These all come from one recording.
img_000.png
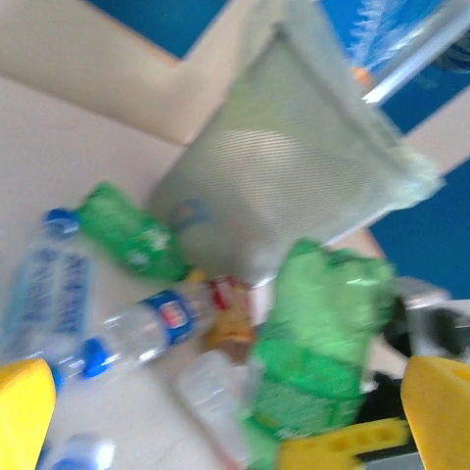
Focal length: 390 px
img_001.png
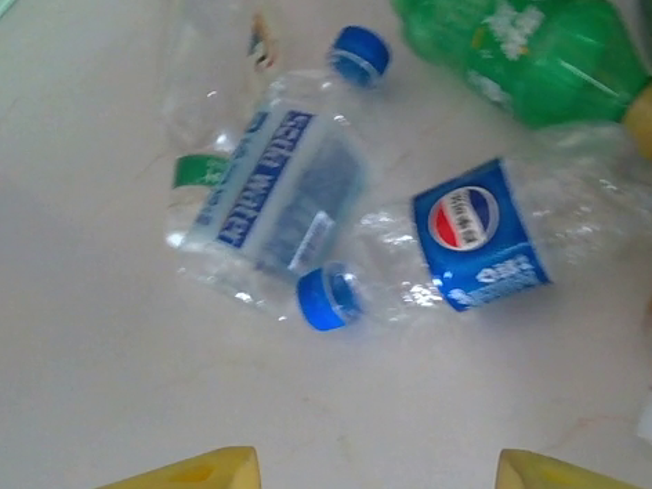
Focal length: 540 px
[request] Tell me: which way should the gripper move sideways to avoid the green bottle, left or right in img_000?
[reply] right
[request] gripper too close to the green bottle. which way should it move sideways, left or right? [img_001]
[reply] left
